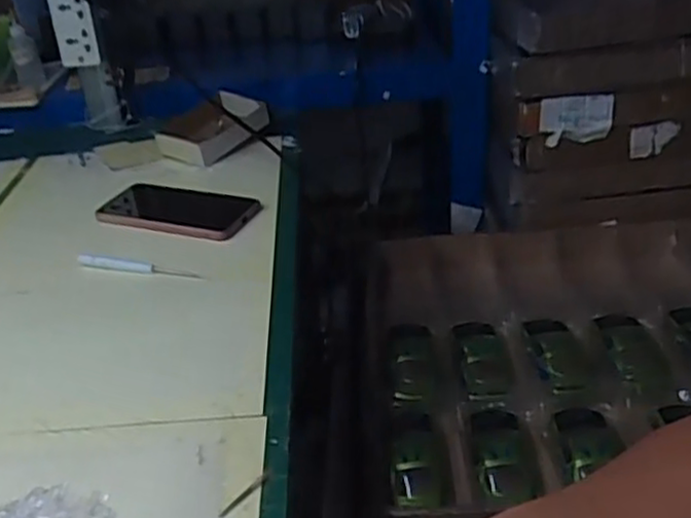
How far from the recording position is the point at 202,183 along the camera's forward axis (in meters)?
0.813

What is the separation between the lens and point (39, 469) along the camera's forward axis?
0.462m

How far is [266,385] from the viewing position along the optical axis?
519 mm

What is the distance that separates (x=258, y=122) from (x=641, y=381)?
52.8cm

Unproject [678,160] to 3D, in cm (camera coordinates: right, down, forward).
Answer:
(42.4, -12.5, 95.2)

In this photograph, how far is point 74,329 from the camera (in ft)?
1.939

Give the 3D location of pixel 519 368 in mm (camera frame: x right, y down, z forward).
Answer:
(182, 114, 774)

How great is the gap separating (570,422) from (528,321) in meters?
0.161

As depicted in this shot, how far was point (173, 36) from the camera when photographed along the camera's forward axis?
3.570 feet

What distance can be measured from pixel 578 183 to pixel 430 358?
338 mm

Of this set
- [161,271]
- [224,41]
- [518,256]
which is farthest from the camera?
[224,41]

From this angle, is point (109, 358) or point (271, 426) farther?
point (109, 358)

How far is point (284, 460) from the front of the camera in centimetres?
45.9

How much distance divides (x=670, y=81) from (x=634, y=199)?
15.1 cm

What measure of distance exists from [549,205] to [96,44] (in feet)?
1.986

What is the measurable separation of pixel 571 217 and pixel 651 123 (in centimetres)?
14.9

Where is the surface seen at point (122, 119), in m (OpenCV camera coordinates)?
(-0.294, -0.184, 0.961)

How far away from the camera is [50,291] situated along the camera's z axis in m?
0.643

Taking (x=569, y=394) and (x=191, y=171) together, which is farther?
(x=191, y=171)

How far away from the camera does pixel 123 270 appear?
66.8 centimetres

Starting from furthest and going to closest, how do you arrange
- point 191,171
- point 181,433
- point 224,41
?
point 224,41 → point 191,171 → point 181,433

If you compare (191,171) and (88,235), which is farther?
(191,171)

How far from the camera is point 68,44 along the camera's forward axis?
2.945 ft
